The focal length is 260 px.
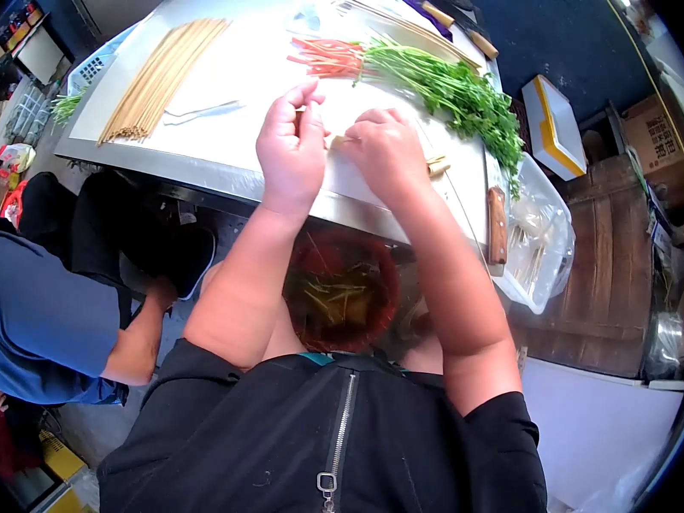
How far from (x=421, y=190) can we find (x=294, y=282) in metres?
0.384

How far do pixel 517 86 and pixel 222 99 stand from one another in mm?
1064

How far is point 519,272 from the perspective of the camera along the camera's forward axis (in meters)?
0.591

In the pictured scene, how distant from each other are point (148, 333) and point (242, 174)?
0.296 meters

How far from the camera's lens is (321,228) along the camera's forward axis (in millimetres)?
586

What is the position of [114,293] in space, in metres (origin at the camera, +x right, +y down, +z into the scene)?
(-0.299, 0.052, 0.248)

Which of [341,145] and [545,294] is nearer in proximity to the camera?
[341,145]

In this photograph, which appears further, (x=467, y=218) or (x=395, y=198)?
(x=467, y=218)

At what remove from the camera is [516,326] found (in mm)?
868

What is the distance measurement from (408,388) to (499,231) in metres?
0.259

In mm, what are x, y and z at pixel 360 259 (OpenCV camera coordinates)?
(44, 8, 615)

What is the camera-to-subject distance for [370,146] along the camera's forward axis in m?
0.256

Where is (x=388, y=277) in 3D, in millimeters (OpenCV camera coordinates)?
(109, 48, 603)

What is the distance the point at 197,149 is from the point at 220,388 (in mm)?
301

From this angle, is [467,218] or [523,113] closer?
[467,218]

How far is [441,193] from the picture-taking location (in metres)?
0.361

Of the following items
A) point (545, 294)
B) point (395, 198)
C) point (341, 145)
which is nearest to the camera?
point (395, 198)

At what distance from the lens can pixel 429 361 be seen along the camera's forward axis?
46.0 centimetres

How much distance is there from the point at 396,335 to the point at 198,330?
2.288 ft

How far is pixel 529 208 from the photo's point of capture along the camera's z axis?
1.465 feet

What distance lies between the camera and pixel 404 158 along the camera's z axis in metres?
0.254

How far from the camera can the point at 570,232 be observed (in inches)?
18.22

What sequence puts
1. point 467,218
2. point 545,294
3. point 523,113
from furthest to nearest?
point 523,113 > point 545,294 > point 467,218
